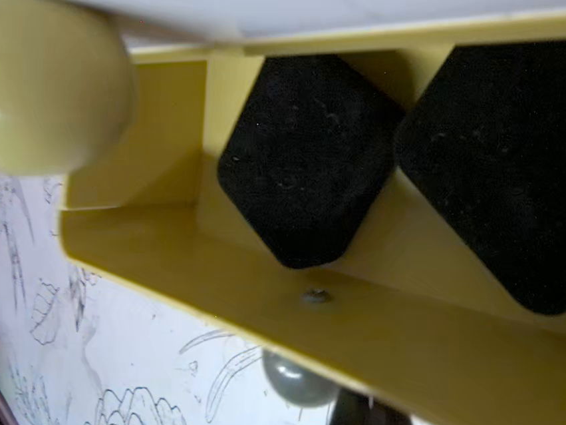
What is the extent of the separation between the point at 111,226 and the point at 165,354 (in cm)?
9.7

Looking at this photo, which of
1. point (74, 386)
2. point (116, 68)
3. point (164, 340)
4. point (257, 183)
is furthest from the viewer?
point (74, 386)

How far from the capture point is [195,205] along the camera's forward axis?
0.22m

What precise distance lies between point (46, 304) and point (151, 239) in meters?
0.22

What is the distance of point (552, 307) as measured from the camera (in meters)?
0.10

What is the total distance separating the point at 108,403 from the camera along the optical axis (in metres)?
0.31

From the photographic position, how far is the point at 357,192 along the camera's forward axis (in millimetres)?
132

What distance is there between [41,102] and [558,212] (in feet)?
0.32

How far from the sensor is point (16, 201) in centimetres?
41.1

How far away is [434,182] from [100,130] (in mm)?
73

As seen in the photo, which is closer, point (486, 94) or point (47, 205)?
point (486, 94)

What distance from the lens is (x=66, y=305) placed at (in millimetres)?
350

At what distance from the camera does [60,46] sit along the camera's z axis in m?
0.07

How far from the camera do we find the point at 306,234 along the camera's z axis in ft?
0.47

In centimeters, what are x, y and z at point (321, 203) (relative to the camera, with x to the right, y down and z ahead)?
(1.3, -0.3, 13.8)

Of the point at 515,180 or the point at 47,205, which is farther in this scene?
the point at 47,205

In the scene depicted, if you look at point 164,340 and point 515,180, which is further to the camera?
point 164,340

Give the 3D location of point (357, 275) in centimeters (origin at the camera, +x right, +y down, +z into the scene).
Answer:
(2.7, 2.0, 15.8)

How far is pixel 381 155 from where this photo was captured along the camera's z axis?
127 millimetres

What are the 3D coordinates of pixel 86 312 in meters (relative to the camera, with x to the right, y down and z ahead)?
(-0.120, 0.057, 0.328)

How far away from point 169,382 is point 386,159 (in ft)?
0.61

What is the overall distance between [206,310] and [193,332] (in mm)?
123

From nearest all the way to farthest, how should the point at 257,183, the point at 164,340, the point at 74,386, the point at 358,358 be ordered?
1. the point at 358,358
2. the point at 257,183
3. the point at 164,340
4. the point at 74,386
